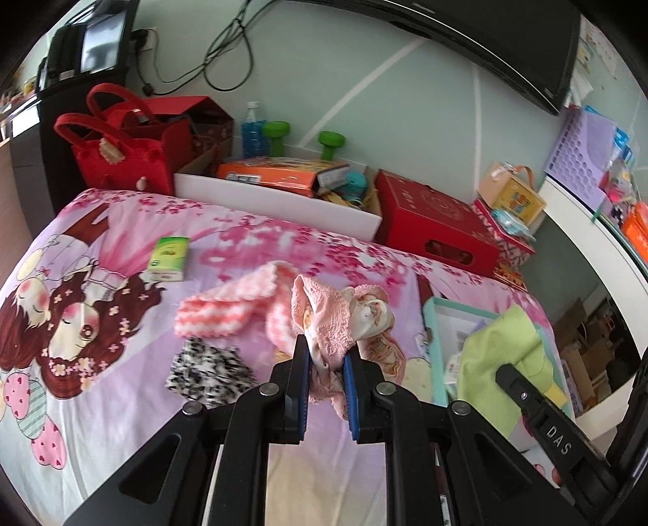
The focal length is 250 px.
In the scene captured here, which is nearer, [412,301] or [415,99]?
[412,301]

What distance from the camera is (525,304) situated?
1.446ft

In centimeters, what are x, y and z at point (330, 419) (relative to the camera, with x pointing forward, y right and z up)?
(21.2, 0.7, -13.5)

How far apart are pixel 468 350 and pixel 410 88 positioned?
0.666 meters

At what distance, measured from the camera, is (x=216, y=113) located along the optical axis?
50.6 cm

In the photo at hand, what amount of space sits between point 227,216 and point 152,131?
24.6 cm

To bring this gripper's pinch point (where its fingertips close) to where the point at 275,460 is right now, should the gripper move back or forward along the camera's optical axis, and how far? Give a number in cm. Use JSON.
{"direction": "forward", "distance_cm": 4.1}

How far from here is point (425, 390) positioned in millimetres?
258

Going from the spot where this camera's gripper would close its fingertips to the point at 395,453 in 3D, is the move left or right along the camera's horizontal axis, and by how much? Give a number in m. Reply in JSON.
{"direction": "right", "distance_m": 0.019}

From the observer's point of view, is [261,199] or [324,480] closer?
[324,480]

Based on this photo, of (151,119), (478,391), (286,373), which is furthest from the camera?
(151,119)

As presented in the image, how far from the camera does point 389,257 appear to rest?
0.419m

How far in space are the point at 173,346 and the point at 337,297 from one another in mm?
200

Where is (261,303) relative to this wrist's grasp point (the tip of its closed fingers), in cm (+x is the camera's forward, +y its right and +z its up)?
(11.7, -6.2, 1.0)

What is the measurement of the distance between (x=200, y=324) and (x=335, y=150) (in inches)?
22.36

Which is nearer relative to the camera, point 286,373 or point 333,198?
point 286,373

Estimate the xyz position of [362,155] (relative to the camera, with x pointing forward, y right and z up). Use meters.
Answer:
(0.651, 0.113, 0.353)

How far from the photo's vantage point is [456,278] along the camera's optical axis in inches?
17.05

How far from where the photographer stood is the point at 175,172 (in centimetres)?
39.5

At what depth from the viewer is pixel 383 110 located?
0.551 meters

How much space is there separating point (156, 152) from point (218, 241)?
21.9cm

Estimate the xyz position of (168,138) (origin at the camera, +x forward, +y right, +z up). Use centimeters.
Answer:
(32.8, -27.5, 25.0)

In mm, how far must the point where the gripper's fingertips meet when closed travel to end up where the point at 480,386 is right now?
137

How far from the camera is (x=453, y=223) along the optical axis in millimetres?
526

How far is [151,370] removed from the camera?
7.48 inches

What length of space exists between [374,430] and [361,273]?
12.45 inches

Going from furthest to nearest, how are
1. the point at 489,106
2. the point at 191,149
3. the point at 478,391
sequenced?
the point at 489,106, the point at 191,149, the point at 478,391
